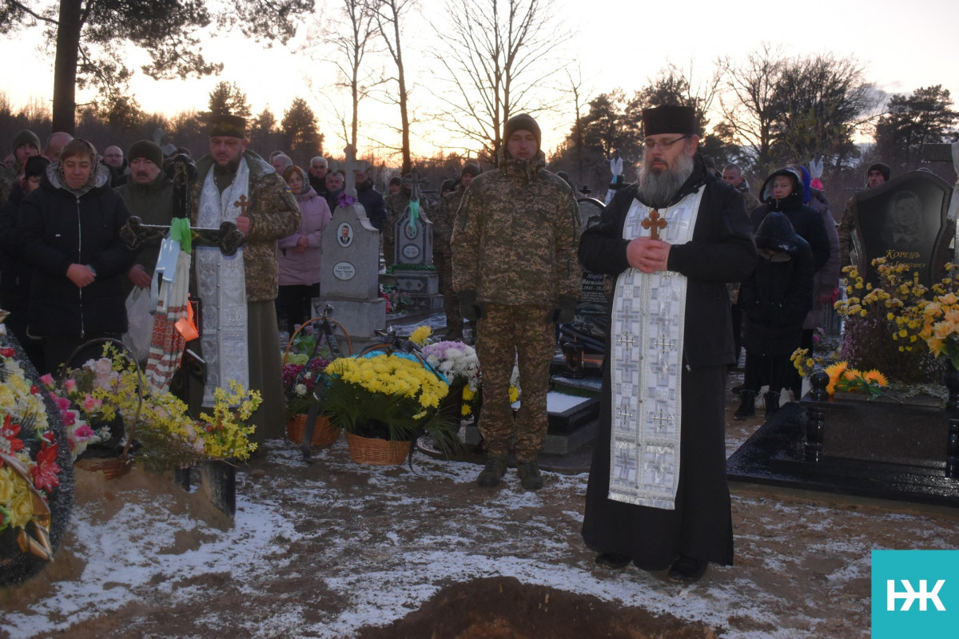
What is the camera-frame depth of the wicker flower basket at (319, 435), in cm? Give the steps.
Edge pixels: (286, 424), (339, 433)
True size parallel to the image plane ~ 40.3 cm
Size in pixels = sqrt((339 - 286)**2 + (433 - 424)**2) = 54 px
Focal length ~ 860 px
Distance from the camera = focal length * true size / size in pixels = 860 * 40.3 / 54 = 641.8 cm
